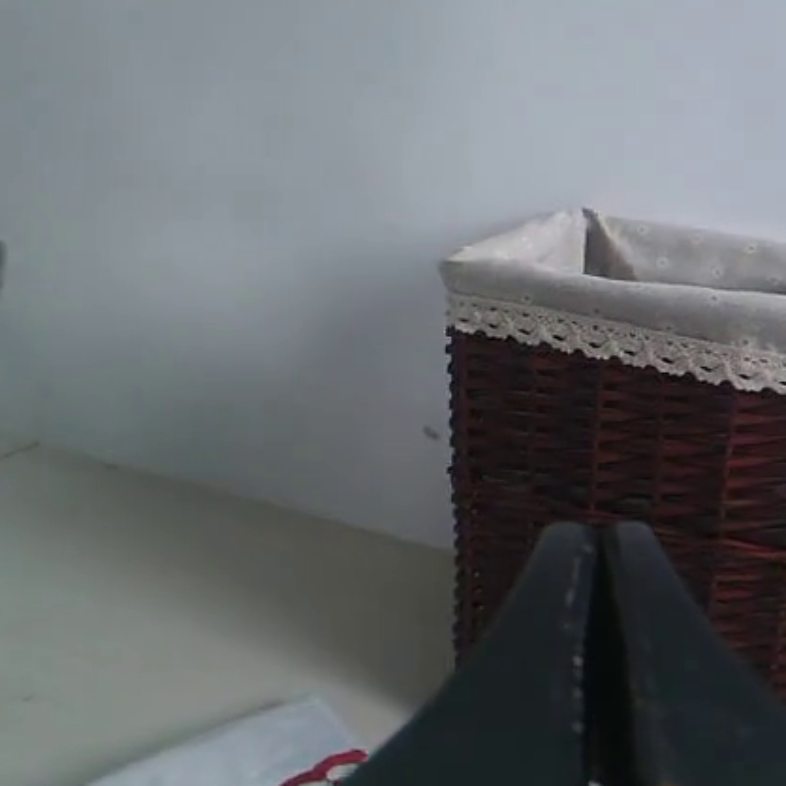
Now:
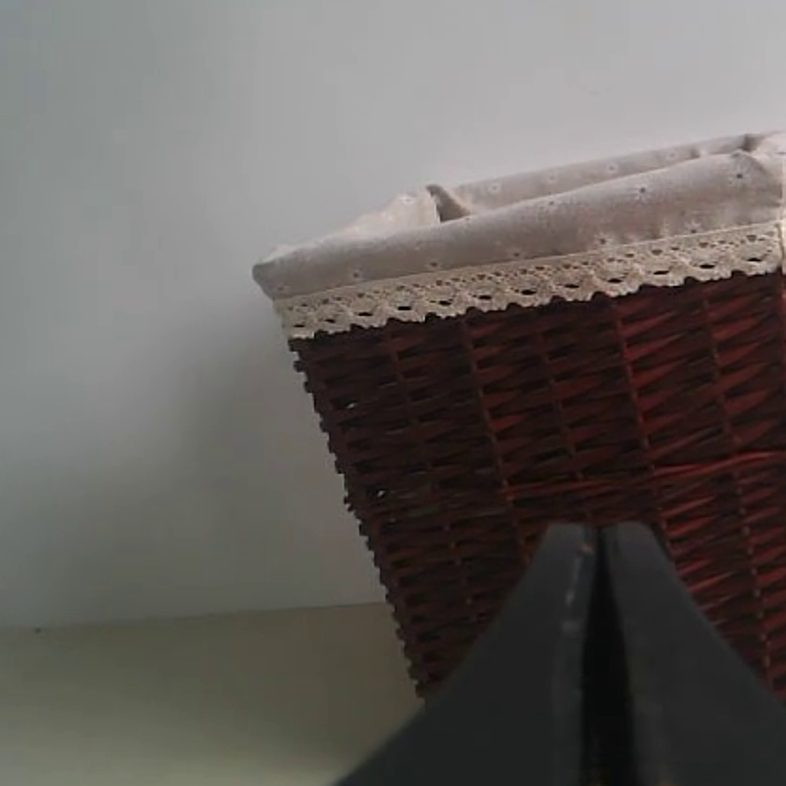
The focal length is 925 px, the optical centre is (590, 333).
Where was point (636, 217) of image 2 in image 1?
[781, 333]
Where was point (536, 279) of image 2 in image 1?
[678, 353]
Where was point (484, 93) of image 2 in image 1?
[661, 147]
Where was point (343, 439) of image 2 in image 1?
[465, 422]
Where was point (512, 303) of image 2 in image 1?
[650, 365]
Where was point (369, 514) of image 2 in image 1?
[466, 490]
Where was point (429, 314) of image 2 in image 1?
[577, 350]
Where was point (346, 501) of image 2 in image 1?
[450, 470]
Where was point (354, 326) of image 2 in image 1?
[510, 337]
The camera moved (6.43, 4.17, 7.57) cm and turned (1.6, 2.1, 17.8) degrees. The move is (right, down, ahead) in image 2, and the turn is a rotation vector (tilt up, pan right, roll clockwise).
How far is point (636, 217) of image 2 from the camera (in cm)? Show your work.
Same point in image 1: (781, 333)
Lens distortion: small
Corrected for the turn = (781, 333) rotated by (-1.6, -2.1, -17.8) degrees = (741, 306)
Parallax in x = 741 - 636 = 105 px
Pixels from centre = 741 - 590 = 151 px
Depth = (focal length * move right - pixels from centre * move ahead) / parallax = (925 * 6.43 - 151 * 7.57) / 105 = (5947.75 - 1143.07) / 105 = 4804.68 / 105 = 45.8 cm
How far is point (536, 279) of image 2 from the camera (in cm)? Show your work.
Same point in image 1: (678, 353)
Lens distortion: small
Corrected for the turn = (678, 353) rotated by (-1.6, -2.1, -17.8) degrees = (650, 356)
Parallax in x = 650 - 536 = 114 px
Pixels from centre = 650 - 590 = 60 px
Depth = (focal length * move right - pixels from centre * move ahead) / parallax = (925 * 6.43 - 60 * 7.57) / 114 = (5947.75 - 454.2) / 114 = 5493.55 / 114 = 48.2 cm
